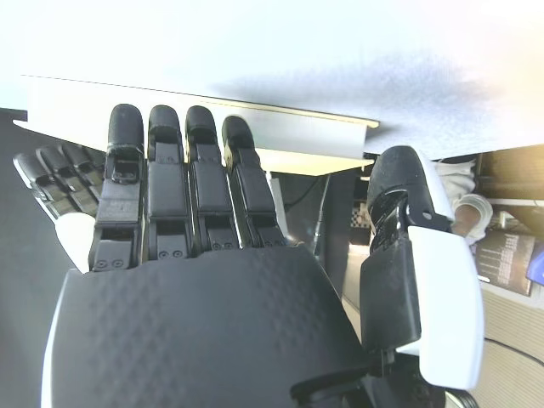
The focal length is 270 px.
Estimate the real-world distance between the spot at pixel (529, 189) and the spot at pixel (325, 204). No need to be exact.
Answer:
About 1037 millimeters apart.
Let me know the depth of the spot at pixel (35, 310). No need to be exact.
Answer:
It's 431 millimeters away.
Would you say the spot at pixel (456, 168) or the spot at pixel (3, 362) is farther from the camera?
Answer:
It would be the spot at pixel (456, 168).
